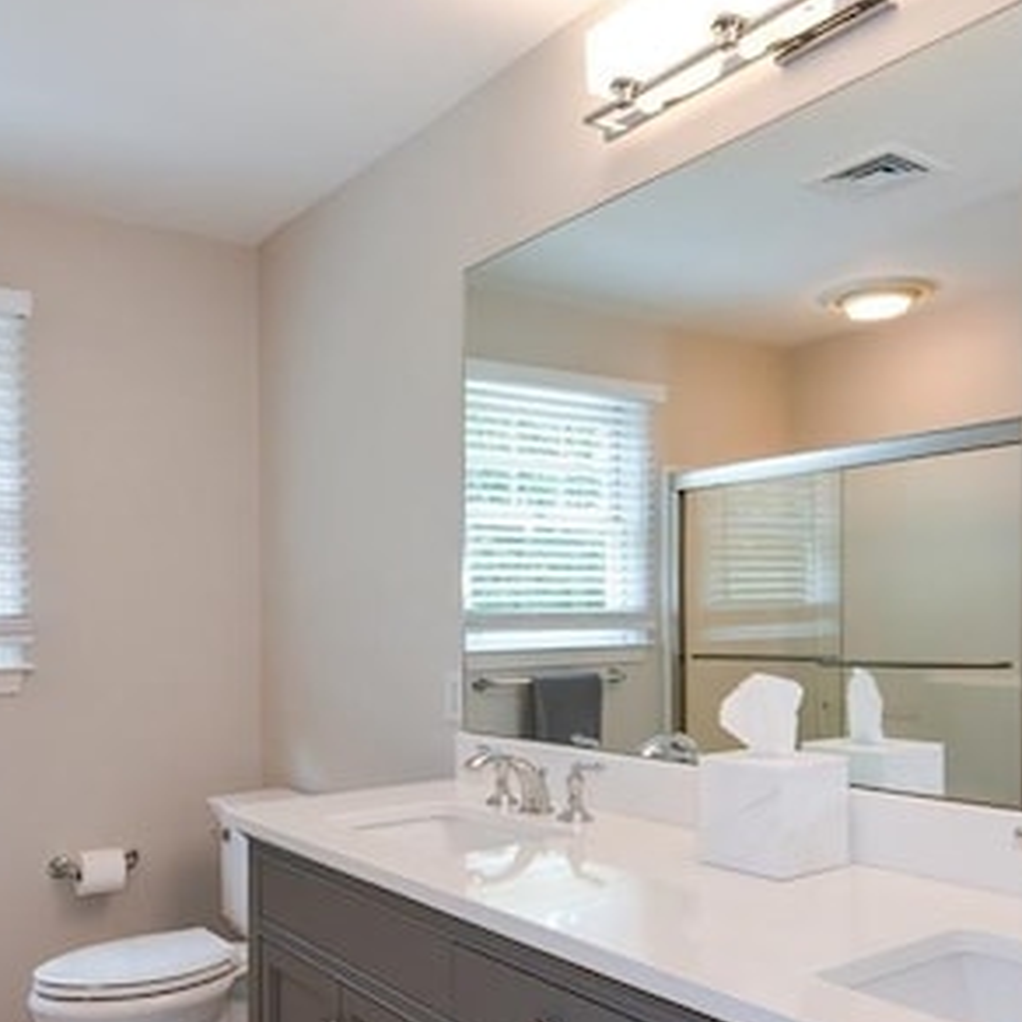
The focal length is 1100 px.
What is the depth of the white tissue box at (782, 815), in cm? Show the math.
Edge pixels: (697, 815), (848, 815)
Real size: about 21.1 cm
Apparent size = 848 - 697 = 151 px
Depth = focal length * real size / apparent size = 1100 * 21.1 / 151 = 153.7 cm
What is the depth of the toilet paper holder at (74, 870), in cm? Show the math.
Edge pixels: (47, 869), (140, 861)
Real size: about 24.8 cm
Apparent size = sqrt((140 - 47)^2 + (869 - 861)^2) = 93 px
Depth = focal length * real size / apparent size = 1100 * 24.8 / 93 = 293.3 cm
